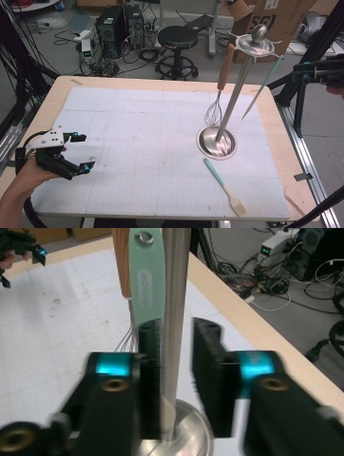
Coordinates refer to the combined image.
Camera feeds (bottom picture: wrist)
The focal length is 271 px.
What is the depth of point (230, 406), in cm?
8.1
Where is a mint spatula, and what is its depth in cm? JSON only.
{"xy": [143, 264], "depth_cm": 11.8}
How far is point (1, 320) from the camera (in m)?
0.639
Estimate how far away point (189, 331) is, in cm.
58.9
